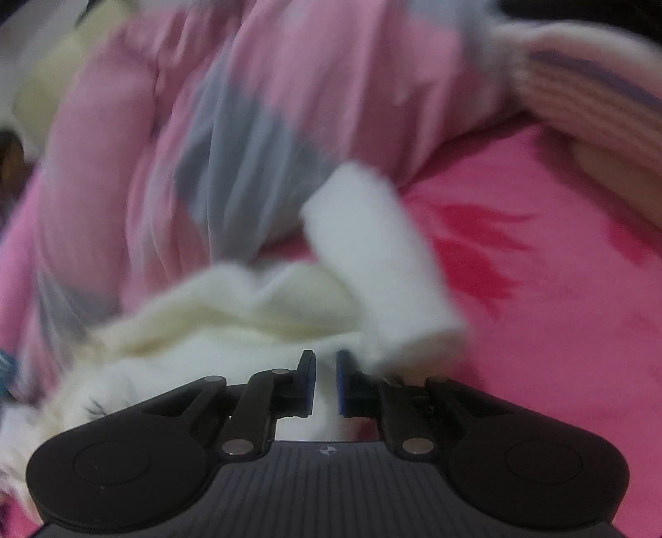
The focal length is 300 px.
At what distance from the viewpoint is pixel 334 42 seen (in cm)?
18.3

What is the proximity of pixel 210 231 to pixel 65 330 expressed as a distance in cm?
27.1

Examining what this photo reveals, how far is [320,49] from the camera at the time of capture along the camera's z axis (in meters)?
0.184

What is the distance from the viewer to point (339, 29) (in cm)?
18.1

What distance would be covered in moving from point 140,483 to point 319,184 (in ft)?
0.721

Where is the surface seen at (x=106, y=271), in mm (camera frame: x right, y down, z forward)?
(-269, -14, 302)

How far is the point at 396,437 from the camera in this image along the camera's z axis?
0.201 ft

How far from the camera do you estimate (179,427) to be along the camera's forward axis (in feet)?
0.197

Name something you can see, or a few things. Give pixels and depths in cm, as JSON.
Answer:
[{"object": "bed", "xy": [558, 315], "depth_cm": 13.3}]

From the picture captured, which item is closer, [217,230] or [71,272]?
[217,230]

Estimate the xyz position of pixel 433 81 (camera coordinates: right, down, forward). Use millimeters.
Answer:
(83, -162, 199)

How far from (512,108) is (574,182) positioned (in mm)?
105

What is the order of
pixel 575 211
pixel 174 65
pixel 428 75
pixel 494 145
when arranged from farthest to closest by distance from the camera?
pixel 174 65, pixel 494 145, pixel 428 75, pixel 575 211

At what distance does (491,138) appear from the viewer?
242 mm

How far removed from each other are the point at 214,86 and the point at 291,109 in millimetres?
79

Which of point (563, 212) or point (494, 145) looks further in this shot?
point (494, 145)

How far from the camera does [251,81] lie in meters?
0.194

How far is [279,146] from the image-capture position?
0.206 m
